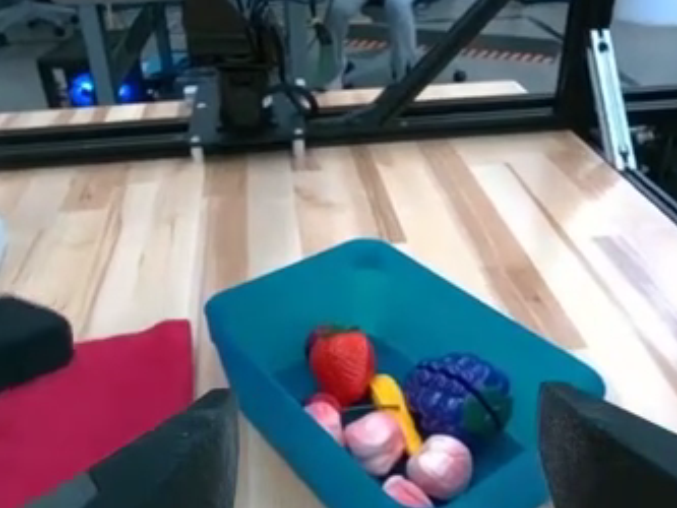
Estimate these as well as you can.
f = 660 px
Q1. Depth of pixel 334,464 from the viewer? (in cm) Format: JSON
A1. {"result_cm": 29.0}

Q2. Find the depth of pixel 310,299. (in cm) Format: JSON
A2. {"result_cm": 41.6}

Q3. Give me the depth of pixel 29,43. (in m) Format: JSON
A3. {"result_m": 3.886}

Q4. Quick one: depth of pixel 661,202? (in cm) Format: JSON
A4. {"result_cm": 61.6}

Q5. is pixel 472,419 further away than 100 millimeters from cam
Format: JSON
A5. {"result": true}

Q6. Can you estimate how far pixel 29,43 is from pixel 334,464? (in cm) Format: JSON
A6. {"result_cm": 423.9}

